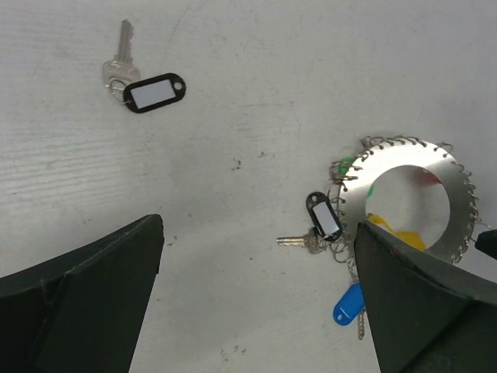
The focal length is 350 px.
Question: When packing items in order from the camera's right side to its left side, would the gripper be packed after the black tag located at (155, 92)?
Answer: no

Question: In a left-right flipped copy of this image, is the gripper to the right or left of the black tag located at (155, 92)?
Answer: left

